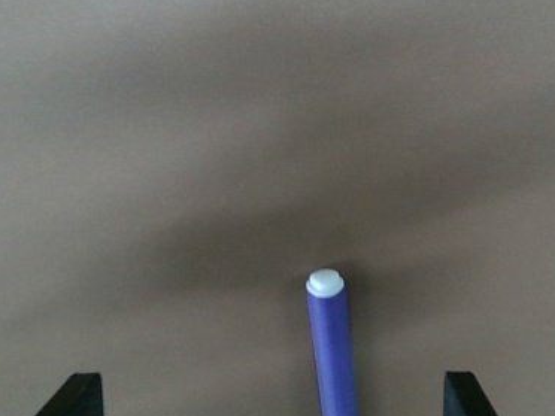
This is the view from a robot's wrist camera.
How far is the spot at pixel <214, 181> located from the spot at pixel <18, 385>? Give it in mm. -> 126
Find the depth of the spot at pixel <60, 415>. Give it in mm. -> 133
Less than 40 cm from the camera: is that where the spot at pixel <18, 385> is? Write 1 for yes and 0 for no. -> 1
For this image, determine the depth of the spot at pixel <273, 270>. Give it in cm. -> 23.7
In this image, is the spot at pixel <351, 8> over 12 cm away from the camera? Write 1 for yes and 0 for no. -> 1
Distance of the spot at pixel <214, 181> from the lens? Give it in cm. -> 22.1
